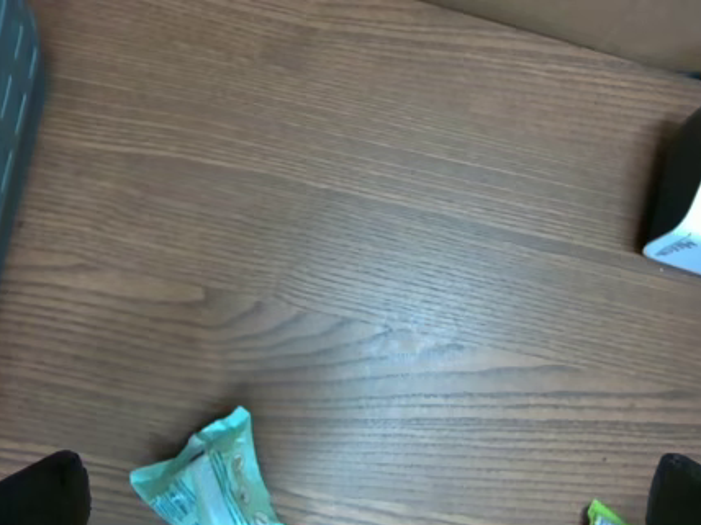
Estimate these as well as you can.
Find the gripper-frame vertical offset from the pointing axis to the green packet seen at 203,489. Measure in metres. Move 0.168 m down.
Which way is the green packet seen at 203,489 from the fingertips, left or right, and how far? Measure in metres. Close to 0.092 m to the left.
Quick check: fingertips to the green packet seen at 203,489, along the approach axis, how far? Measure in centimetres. 16.0 cm along the approach axis.
